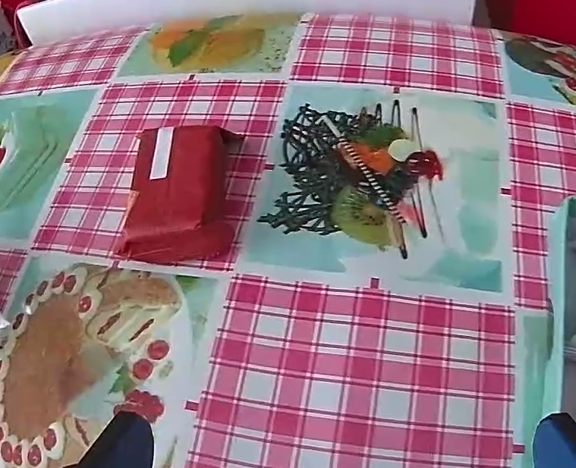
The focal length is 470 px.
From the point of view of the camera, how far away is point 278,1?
31.7 centimetres

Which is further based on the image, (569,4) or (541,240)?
(569,4)

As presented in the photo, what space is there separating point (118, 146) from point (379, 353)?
0.189 meters

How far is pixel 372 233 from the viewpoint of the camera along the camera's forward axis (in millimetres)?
209

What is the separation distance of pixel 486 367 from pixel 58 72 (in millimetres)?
340

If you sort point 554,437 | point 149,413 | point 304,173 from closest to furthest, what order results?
point 554,437, point 149,413, point 304,173

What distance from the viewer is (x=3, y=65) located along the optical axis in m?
0.336

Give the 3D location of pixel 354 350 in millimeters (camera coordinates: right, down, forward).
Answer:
(26, 46, 180)

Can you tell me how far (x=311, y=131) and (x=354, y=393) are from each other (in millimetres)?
138

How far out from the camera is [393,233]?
8.20 inches

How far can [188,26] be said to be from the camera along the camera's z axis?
1.021ft

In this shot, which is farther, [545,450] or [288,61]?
[288,61]

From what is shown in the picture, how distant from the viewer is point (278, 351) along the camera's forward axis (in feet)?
0.604

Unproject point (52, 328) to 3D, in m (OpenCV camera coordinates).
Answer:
(-0.115, 0.042, 0.203)

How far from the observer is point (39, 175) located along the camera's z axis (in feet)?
0.858

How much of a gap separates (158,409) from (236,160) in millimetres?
130

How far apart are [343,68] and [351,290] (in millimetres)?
139

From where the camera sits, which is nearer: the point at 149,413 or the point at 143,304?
the point at 149,413

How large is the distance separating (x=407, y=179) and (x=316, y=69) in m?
0.093

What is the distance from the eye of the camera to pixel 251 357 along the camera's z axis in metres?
0.184

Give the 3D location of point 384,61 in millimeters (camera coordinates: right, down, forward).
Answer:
(55, -104, 261)

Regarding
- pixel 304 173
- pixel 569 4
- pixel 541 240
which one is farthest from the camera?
pixel 569 4

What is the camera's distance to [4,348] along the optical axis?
200 millimetres
